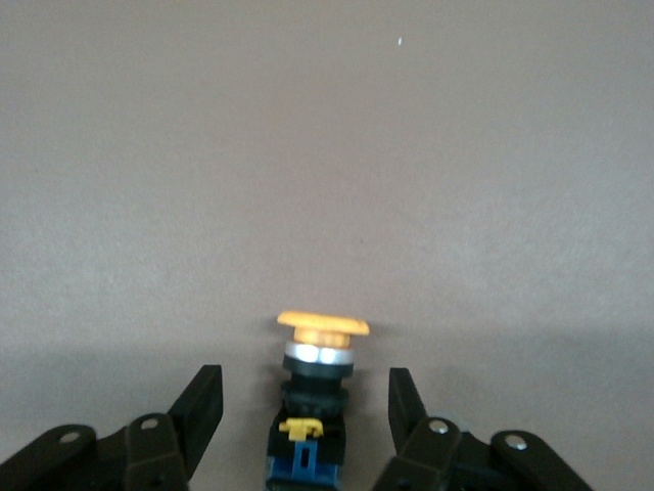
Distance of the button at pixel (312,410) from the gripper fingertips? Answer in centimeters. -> 1.4 centimeters
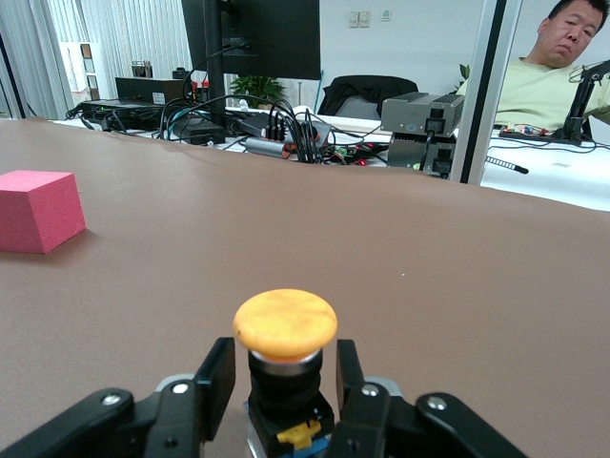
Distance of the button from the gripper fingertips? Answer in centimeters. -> 4.7 centimeters
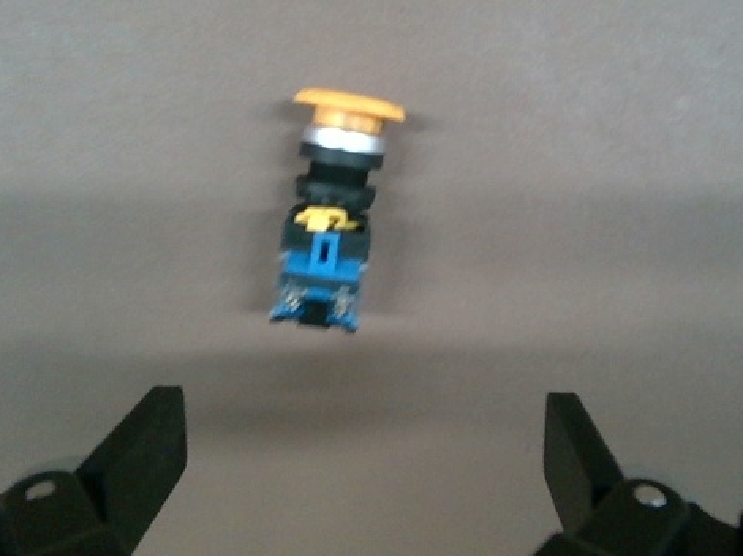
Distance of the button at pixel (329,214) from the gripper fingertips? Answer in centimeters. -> 6.6 centimeters
